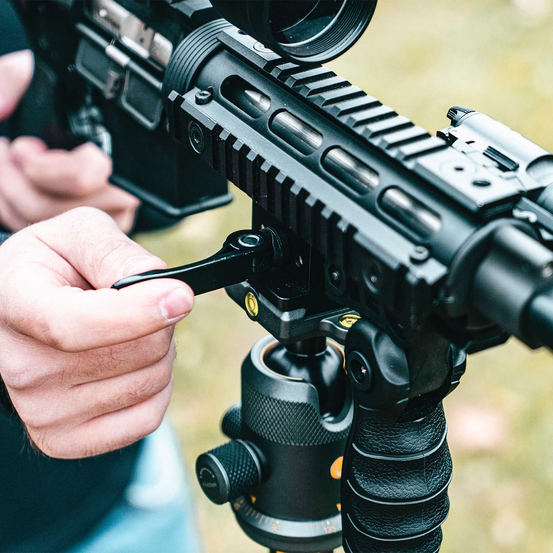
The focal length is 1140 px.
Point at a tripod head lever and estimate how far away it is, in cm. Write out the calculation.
Position in the image: (224, 262)
Opposite edges: (113, 287), (284, 248)
Apparent size = √((284 − 113)² + (287 − 248)²) = 175 px
Actual size ≈ 6.8 cm
Distance from the camera = focal length × actual size ÷ apparent size = 1140 × 6.8 ÷ 175 = 44.3 cm
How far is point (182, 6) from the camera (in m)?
0.49
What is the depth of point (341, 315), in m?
0.46
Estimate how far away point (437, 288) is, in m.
0.38
